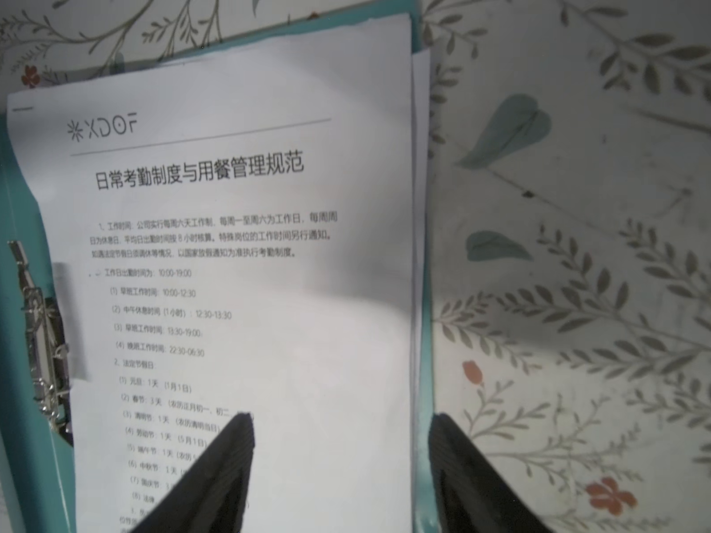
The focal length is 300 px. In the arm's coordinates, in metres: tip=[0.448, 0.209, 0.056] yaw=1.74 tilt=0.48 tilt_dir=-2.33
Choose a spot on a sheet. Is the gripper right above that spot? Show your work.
Sheet: pixel (219, 180)
Where the gripper would land: (367, 372)
Error right in the picture ≈ -0.070 m
Error up in the picture ≈ 0.081 m
Picture right, in the arm's axes = (cos(yaw), sin(yaw)) = (cos(1.74), sin(1.74)) = (-0.168, 0.986)
Picture up, in the arm's axes = (-sin(yaw), cos(yaw)) = (-0.986, -0.168)
Move = error right × picture right + error up × picture up = -0.070 × (-0.168, 0.986) + 0.081 × (-0.986, -0.168) = (-0.068, -0.083) m
Goal = tip + move = (0.448, 0.209) + (-0.068, -0.083) = (0.380, 0.126) m
Distance to move = √((-0.068)² + (-0.083)²) = 0.107 m
Lined up (within 0.02 m)? 0.107 ≥ 0.02, so no
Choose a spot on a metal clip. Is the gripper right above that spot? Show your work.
Metal clip: pixel (44, 330)
Where the gripper would land: (367, 372)
Error right in the picture ≈ -0.181 m
Error up in the picture ≈ 0.008 m
Picture right, in the arm's axes = (cos(yaw), sin(yaw)) = (cos(1.74), sin(1.74)) = (-0.168, 0.986)
Picture up, in the arm's axes = (-sin(yaw), cos(yaw)) = (-0.986, -0.168)
Move = error right × picture right + error up × picture up = -0.181 × (-0.168, 0.986) + 0.008 × (-0.986, -0.168) = (0.023, -0.180) m
Goal = tip + move = (0.448, 0.209) + (0.023, -0.180) = (0.471, 0.029) m
Distance to move = √(0.023² + (-0.180)²) = 0.181 m
Lined up (within 0.02 m)? 0.181 ≥ 0.02, so no
